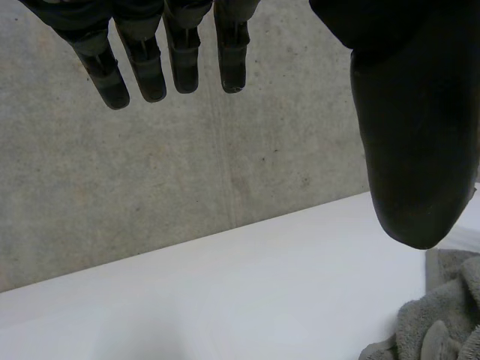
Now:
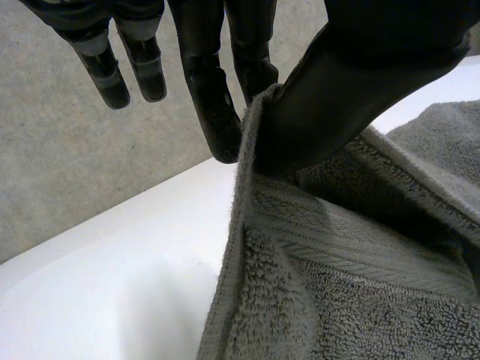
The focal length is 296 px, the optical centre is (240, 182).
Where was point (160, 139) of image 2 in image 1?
[166, 207]
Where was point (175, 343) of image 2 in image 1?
out of view
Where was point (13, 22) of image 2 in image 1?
[59, 81]
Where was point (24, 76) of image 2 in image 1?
[54, 127]
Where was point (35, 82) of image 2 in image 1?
[62, 133]
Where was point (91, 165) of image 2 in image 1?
[91, 219]
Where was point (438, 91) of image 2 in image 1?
[470, 216]
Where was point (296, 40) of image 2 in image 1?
[327, 134]
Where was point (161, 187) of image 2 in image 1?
[154, 256]
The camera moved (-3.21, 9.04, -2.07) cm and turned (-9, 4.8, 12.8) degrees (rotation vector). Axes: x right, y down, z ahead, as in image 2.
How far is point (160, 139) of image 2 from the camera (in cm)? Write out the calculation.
In image 1: (166, 207)
Lens distortion: small
Without the rotation = (166, 207) rotated by (9, -4.8, -12.8) degrees = (142, 180)
Parallax in y = 180 - 139 = 41 px
Pixels from centre = 180 - 182 = -2 px
Depth = (focal length · move down - pixels from centre · move ahead) / parallax = (296 · 9.04 - (-2) · (-2.07)) / 41 = (2675.84 - 4.14) / 41 = 2671.7 / 41 = 65.2 cm
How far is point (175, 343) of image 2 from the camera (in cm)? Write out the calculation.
In image 1: out of view, so can't triangulate
Estimated depth ≈ 29.1 cm
